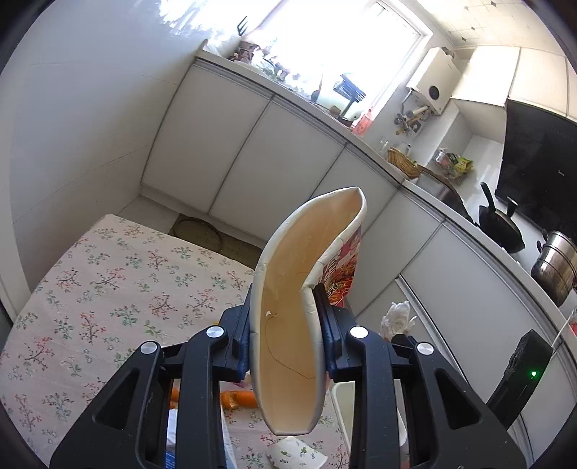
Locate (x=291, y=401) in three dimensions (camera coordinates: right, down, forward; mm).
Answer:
(2, 81, 87)

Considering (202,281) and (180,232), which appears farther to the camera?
(180,232)

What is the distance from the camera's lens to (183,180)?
956 mm

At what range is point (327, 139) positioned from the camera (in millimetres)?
945

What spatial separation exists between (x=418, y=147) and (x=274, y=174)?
4.053 feet

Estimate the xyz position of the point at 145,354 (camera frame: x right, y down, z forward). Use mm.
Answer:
(-49, 41, 56)

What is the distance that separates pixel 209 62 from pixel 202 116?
0.834ft

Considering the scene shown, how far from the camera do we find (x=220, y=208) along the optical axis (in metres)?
1.06

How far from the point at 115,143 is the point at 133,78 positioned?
0.739 ft

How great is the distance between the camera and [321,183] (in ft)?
3.46

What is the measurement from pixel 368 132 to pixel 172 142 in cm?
133.5

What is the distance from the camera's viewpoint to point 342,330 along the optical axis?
0.08 metres

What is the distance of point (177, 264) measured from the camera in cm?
45.3

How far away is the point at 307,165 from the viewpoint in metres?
1.00

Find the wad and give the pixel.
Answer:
(397, 319)

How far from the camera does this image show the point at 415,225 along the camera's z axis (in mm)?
924

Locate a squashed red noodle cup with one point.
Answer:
(299, 299)

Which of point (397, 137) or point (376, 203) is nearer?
point (376, 203)

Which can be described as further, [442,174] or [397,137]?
[397,137]
